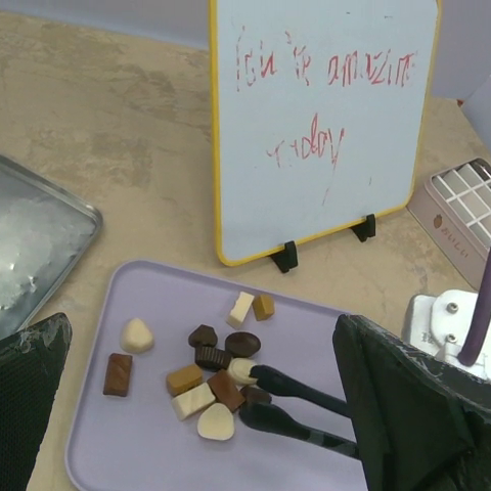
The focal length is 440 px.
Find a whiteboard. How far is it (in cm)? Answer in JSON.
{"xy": [319, 63], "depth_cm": 45.7}
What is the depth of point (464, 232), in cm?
62.8
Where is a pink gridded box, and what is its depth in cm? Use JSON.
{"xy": [455, 207], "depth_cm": 65.9}
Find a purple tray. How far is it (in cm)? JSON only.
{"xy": [136, 450], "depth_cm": 36.9}
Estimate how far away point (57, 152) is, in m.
0.51
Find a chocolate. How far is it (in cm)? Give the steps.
Pixel: (241, 343)
Endpoints: (225, 344), (260, 344)
Apparent size = 260 − 225 = 35 px
Actual size ≈ 3.5 cm
Depth = focal length × actual size / apparent size = 440 × 3.5 / 35 = 44.0 cm
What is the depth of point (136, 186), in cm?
52.0
